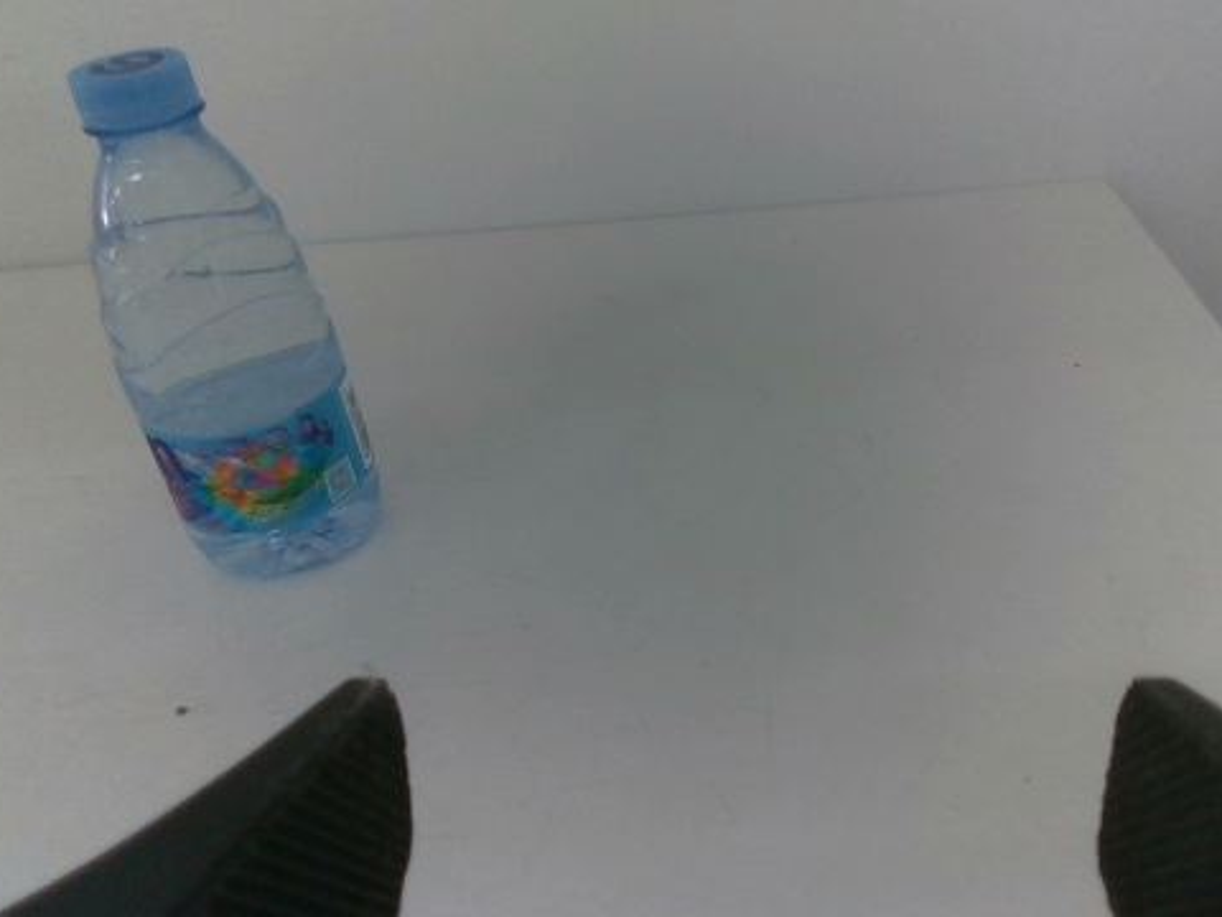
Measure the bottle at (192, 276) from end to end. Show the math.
Physical size ~ 16.1 cm
Endpoints: (99, 59), (316, 562)
Size in the image = sqrt((316 - 99)**2 + (562 - 59)**2) = 548 px
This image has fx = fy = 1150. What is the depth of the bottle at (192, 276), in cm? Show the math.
Distance = focal length * physical size / size in the image = 1150 * 16.1 / 548 = 33.8 cm
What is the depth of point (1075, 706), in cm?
31.4
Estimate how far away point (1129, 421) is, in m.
0.427
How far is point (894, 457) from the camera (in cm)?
41.9
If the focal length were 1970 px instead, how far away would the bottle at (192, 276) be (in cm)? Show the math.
Distance = focal length * physical size / size in the image = 1970 * 16.1 / 548 = 57.9 cm
